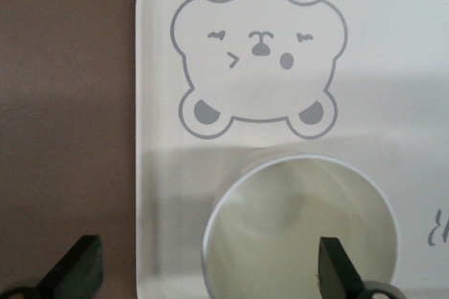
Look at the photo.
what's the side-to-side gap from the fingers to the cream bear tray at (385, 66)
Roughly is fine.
That's 0.10 meters right.
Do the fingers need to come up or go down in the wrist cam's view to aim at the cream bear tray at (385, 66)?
Needs to go up.
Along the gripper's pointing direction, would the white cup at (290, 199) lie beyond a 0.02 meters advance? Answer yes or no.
yes
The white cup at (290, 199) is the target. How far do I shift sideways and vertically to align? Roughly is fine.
0.04 meters right and 0.01 meters up should do it.
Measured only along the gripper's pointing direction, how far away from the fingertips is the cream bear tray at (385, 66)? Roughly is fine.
0.07 meters from the fingertips.
